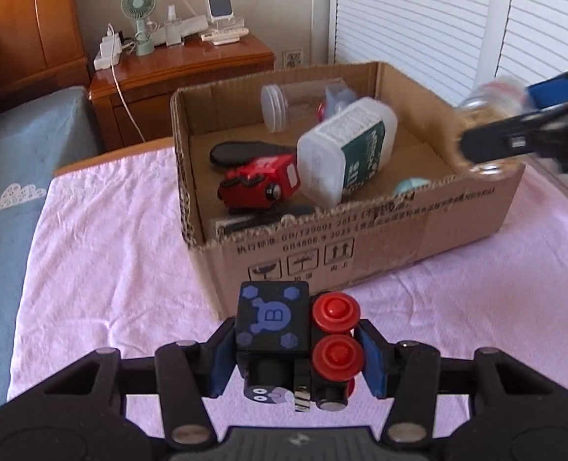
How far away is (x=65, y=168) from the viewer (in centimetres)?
39.9

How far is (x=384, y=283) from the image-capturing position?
0.855ft

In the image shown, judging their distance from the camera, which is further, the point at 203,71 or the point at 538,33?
the point at 203,71

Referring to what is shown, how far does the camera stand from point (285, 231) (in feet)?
0.66

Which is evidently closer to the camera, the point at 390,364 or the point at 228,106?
the point at 390,364

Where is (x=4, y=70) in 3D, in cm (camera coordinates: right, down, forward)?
(-80.7, -46.2, 74.9)

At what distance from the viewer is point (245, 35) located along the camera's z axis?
0.98 metres

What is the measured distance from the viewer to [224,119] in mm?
401

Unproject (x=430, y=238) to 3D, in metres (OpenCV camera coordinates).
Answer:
(0.106, 0.006, 0.252)

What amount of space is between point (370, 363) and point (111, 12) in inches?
48.70

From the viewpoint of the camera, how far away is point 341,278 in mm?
249

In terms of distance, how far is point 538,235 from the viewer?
0.29 m

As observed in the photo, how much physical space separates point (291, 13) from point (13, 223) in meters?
1.13

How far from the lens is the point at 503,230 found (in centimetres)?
29.6

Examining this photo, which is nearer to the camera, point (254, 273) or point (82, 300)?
point (254, 273)

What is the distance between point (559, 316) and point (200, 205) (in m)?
0.31

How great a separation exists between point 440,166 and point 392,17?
757 millimetres

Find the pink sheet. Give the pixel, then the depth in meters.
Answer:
(106, 254), 0.294 meters
